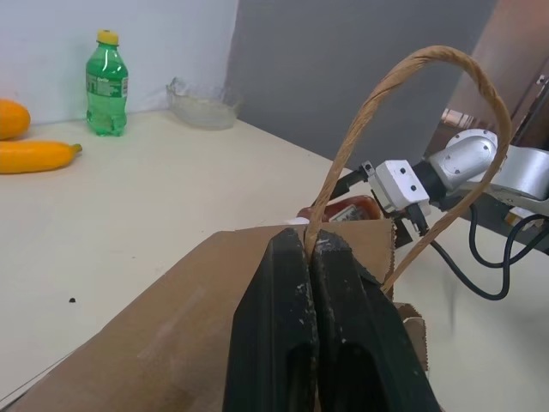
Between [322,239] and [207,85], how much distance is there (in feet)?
2.80

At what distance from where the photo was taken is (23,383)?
8.76 inches

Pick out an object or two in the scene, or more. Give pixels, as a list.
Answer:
- raised cord handle (403, 74)

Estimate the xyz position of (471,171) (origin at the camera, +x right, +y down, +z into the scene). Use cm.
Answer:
(20.1, -3.9, 34.4)

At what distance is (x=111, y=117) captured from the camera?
0.57 metres

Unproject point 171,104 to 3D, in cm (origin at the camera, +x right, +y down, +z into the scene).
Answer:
(-22.1, -22.4, 72.1)

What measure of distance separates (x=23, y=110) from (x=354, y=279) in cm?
58.8

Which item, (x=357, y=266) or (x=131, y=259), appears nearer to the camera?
(x=357, y=266)

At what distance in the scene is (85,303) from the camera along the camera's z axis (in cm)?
28.3

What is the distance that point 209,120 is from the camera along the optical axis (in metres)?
0.72

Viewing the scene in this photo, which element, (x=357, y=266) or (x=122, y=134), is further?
(x=122, y=134)

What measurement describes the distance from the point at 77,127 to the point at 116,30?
18.5cm

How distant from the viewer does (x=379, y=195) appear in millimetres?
352

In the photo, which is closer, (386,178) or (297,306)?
(297,306)

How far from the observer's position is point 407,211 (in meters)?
0.34

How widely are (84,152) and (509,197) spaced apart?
1.878ft

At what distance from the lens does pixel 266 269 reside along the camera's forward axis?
0.07 meters

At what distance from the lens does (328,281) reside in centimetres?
6.8
